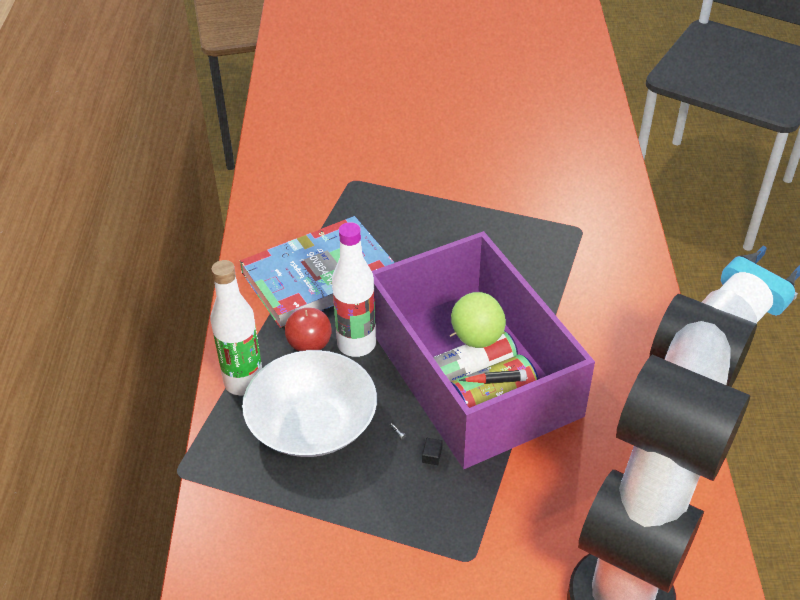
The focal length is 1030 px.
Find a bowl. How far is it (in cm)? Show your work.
Location: (309, 403)
Opposite edges: (243, 403), (376, 403)
Size in pixels = 376 − 243 = 133 px
Real size ≈ 18.7 cm
Depth = focal length × real size / size in pixels = 1030 × 18.7 / 133 = 144.8 cm
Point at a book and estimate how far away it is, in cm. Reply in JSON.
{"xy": [304, 270], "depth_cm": 166.2}
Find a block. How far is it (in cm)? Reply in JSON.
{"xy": [432, 451], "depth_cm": 141.9}
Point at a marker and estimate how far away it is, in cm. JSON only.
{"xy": [498, 377], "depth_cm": 143.1}
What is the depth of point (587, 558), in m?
1.284
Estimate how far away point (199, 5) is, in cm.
326.0
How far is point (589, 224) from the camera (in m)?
1.777
